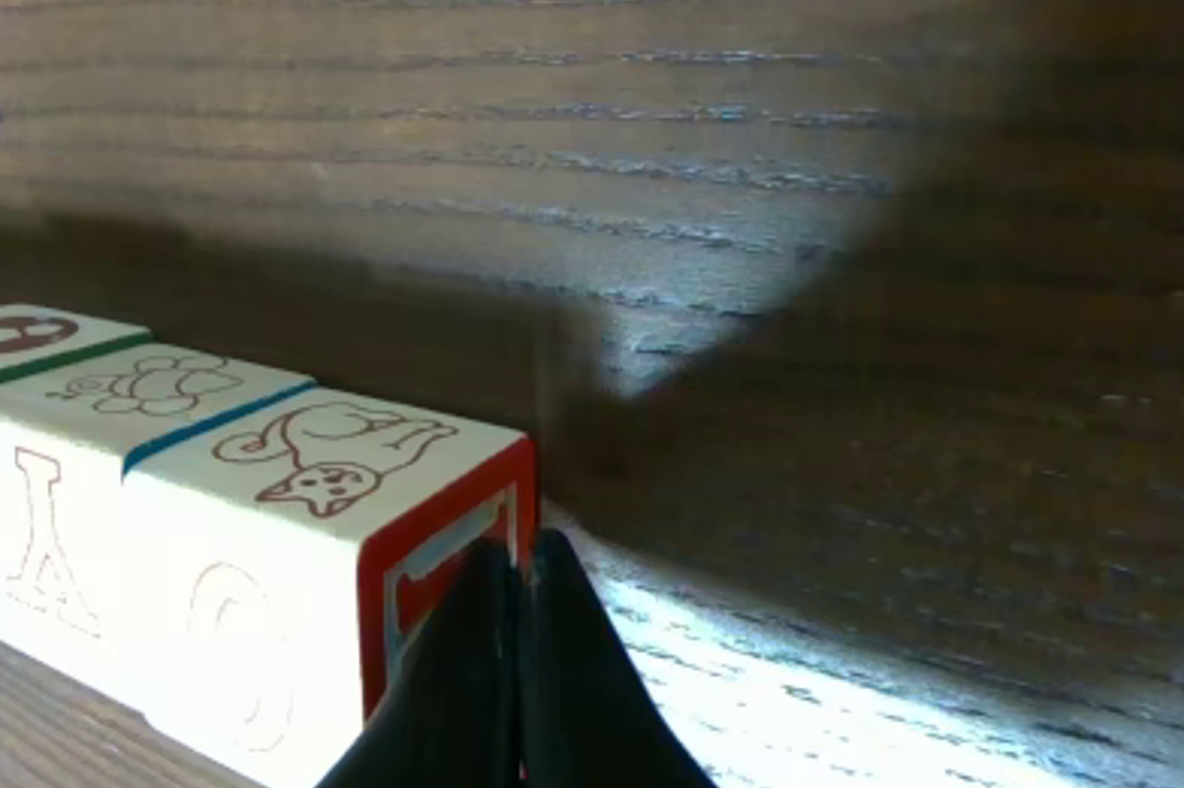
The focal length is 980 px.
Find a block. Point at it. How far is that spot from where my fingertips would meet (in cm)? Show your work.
Where the fingertips would meet: at (493, 615), depth ≈ 9.5 cm
Block: at (306, 514), depth ≈ 8.7 cm
Ahead = object depth − fingertip depth = 8.7 − 9.5 = -0.8 cm
Right of the fingertips ≈ -1.7 cm
Down from the fingertips ≈ -1.2 cm
Total distance = √(ahead² + right² + down²) = √((-0.8)² + (-1.7)² + (-1.2)²) = 2.2 cm
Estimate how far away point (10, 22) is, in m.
0.140
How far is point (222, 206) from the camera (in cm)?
12.4
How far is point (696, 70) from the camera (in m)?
0.089
